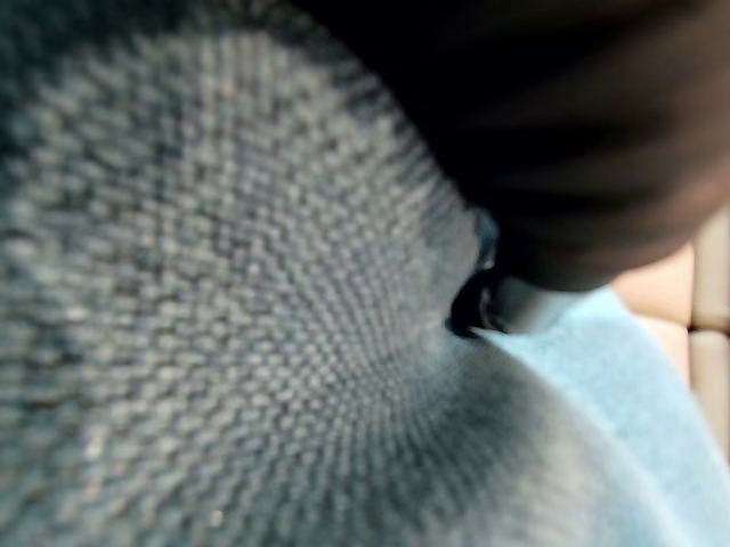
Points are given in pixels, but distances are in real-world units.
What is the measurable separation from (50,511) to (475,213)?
0.305 feet

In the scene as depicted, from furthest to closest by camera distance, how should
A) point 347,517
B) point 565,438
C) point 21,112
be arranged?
point 565,438 > point 347,517 > point 21,112

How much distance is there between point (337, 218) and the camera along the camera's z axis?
6.5 centimetres

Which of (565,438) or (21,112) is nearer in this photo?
(21,112)

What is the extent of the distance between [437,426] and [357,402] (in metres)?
0.019

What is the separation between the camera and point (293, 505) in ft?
0.198

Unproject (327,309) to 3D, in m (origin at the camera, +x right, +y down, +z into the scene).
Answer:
(-0.009, 0.003, 0.070)

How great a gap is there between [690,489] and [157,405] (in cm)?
17.4

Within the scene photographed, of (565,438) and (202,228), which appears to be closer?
(202,228)

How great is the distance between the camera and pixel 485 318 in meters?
0.097

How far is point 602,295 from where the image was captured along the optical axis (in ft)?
0.458

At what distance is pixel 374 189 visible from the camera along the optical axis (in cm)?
6.7

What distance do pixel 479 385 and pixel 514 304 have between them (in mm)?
22

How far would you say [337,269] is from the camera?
69 mm

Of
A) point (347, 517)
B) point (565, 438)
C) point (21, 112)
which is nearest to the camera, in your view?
point (21, 112)

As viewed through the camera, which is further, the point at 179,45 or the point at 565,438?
the point at 565,438

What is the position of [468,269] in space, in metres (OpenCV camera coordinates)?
(0.026, -0.007, 0.097)

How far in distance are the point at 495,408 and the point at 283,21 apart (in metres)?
0.086

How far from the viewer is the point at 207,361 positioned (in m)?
0.057

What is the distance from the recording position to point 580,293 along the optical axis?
0.252 feet

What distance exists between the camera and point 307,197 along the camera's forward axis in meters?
0.061

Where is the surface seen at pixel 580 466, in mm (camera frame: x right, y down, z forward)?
(46, 38, 80)

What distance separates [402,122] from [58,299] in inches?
2.27
